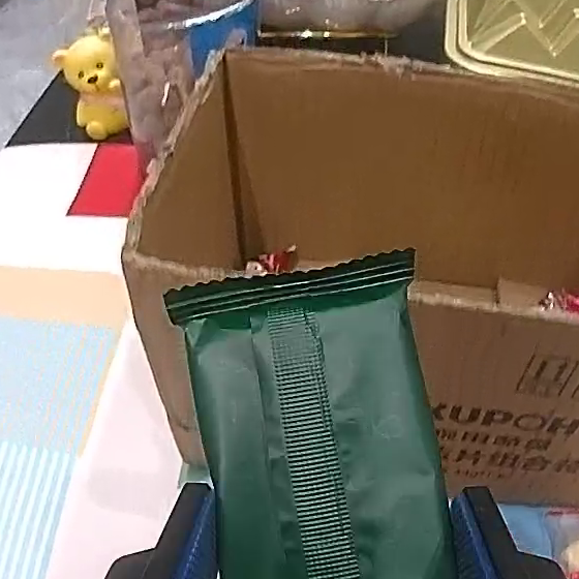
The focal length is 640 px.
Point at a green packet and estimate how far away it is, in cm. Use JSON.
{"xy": [316, 428], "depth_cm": 12.2}
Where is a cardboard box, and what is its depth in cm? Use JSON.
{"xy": [511, 185], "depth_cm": 32.5}
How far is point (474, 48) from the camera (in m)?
0.377
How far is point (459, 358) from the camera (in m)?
0.210
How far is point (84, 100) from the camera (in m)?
0.464
